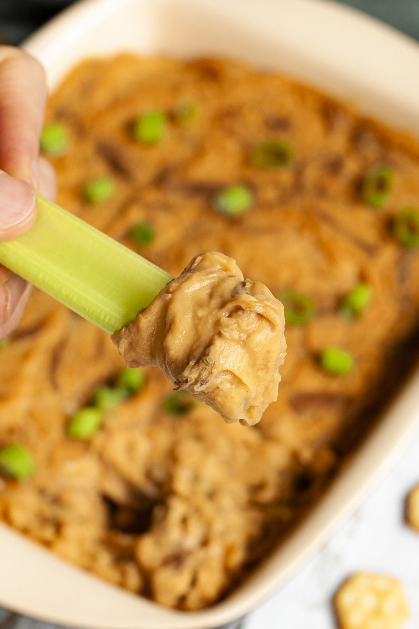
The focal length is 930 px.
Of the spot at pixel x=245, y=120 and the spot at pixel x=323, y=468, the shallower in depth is the spot at pixel x=323, y=468.
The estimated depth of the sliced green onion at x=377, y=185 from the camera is 24.7 cm.
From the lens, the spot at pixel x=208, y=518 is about 21.1 cm away.
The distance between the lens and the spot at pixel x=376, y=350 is 23.3 cm.
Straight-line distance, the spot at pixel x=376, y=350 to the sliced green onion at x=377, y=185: 4.5 cm.
